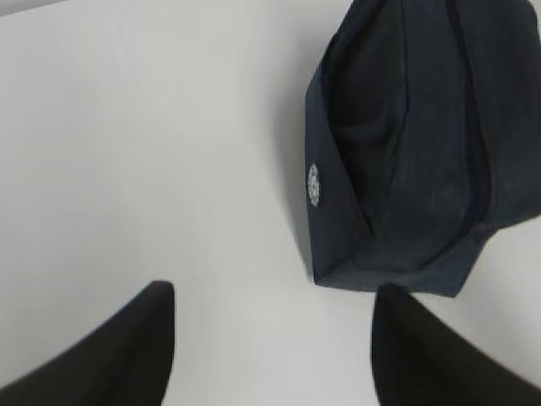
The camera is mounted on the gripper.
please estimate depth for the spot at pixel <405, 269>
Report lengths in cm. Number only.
35.3
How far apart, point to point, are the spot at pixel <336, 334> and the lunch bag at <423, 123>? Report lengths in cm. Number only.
21.7
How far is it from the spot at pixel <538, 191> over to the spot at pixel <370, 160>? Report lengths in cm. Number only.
9.9
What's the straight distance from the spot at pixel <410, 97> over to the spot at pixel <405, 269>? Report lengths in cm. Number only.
13.1
